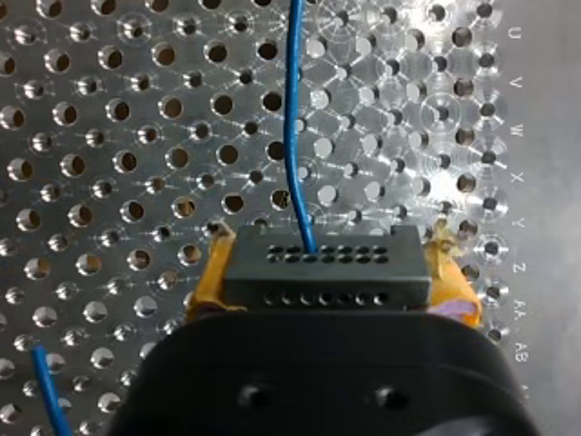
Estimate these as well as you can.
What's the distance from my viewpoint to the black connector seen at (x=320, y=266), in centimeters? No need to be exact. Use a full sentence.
The range from the camera to the black connector seen at (x=320, y=266) is 11 centimeters.
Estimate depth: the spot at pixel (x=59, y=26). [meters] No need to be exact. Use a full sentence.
Measured from the camera, the spot at pixel (x=59, y=26) is 0.22 meters away.
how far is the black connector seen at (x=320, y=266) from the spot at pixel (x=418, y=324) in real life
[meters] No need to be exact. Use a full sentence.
The estimated distance from the black connector seen at (x=320, y=266) to the spot at pixel (x=418, y=324) is 0.03 meters.
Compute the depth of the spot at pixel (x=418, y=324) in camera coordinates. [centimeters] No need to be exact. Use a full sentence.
Looking through the camera, the spot at pixel (x=418, y=324) is about 8 centimeters away.
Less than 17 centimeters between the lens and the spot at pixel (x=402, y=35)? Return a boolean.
False
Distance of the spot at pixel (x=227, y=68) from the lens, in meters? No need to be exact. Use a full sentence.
The spot at pixel (x=227, y=68) is at a depth of 0.22 meters.
